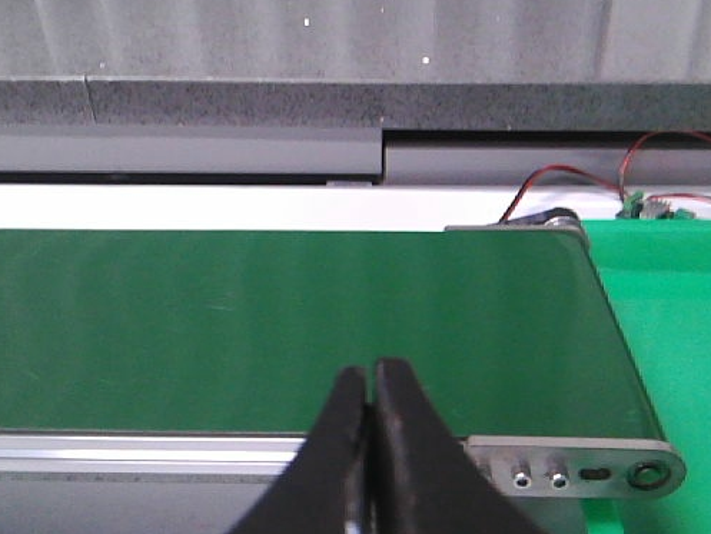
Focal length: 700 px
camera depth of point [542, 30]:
0.62 meters
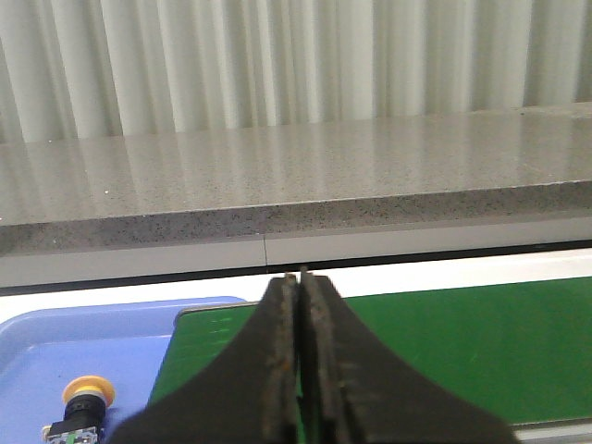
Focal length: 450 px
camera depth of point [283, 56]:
1.06 meters
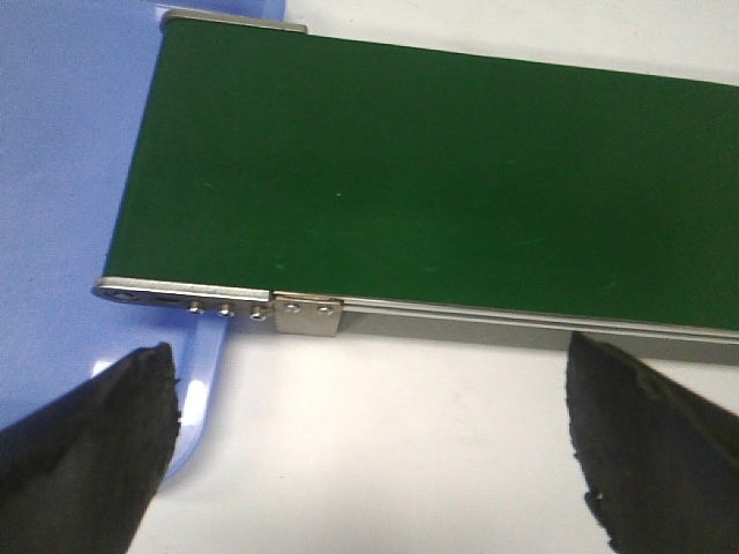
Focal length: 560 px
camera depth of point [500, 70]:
0.32 meters
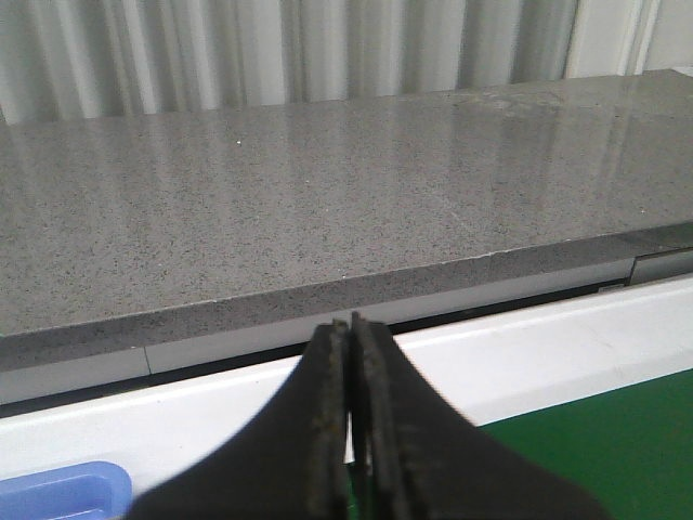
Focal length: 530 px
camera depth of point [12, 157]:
0.82 meters
